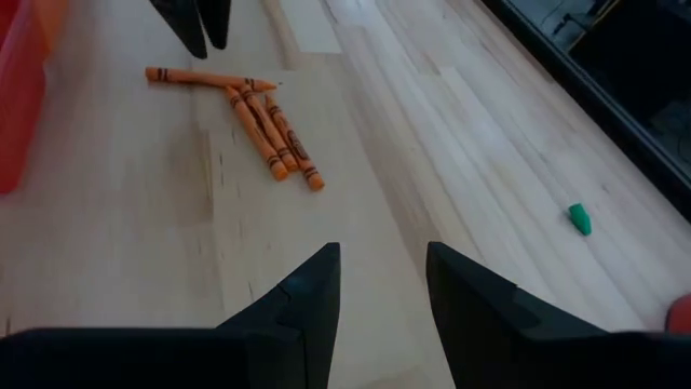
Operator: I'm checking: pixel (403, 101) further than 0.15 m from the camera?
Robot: Yes.
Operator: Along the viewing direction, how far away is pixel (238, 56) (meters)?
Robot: 0.293 m.
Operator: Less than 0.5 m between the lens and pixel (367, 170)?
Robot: Yes.
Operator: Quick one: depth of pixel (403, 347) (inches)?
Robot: 7.2 in.
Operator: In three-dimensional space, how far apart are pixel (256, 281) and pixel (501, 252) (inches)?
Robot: 6.3 in.
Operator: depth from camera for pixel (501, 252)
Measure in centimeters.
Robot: 23.7 cm.
